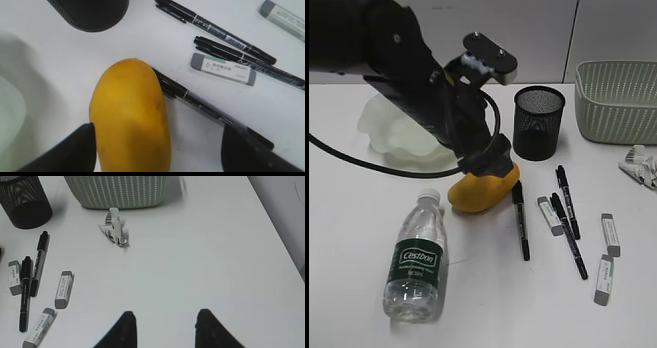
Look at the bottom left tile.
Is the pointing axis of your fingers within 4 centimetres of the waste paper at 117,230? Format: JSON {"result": false}
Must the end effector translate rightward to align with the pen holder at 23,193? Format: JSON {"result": false}
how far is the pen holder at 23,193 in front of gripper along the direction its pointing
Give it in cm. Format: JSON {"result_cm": 34.9}
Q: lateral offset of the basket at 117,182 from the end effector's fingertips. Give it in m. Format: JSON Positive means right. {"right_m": -0.080}
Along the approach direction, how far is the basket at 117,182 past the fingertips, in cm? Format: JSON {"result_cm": 37.8}
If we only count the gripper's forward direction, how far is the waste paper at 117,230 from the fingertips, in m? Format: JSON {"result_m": 0.336}
